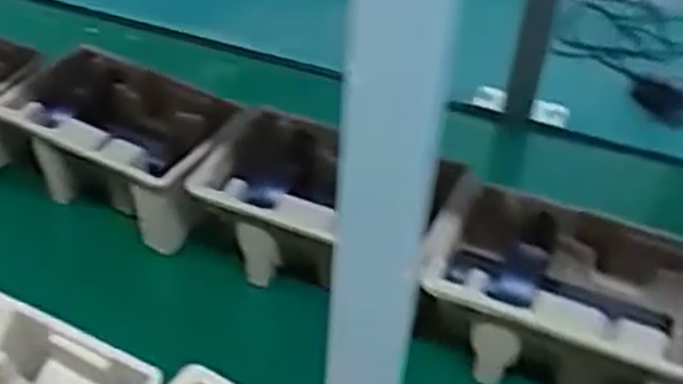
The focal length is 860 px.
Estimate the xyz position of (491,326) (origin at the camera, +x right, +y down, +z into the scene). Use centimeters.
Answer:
(11.5, 10.4, 68.9)

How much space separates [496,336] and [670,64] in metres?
0.591

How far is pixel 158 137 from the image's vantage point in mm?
844

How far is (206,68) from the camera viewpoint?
1.139m

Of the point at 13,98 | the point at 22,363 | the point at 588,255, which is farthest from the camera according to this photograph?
the point at 13,98

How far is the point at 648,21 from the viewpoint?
1.202 meters

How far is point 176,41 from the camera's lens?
1128 millimetres

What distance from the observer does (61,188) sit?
85.3 centimetres

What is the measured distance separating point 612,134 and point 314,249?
460mm

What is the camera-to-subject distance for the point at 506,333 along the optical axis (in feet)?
2.276

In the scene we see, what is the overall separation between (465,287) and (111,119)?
403mm

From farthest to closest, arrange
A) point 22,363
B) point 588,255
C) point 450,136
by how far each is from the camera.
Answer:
point 450,136 → point 588,255 → point 22,363

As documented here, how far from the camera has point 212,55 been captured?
3.672 ft

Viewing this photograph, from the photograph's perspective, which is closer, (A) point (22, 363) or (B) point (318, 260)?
(A) point (22, 363)

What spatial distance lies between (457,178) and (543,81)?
32.9 cm

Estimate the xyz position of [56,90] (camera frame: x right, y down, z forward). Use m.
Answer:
(-0.290, -0.104, 0.848)

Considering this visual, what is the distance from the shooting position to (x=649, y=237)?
73.2 centimetres

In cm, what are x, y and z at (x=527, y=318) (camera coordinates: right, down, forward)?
(13.5, 9.2, 65.0)

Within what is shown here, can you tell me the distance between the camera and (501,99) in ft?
3.388

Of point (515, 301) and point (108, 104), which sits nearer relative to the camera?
point (515, 301)

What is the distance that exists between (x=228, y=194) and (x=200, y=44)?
0.429m

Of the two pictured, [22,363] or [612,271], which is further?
[612,271]

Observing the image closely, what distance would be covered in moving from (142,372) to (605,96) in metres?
0.697
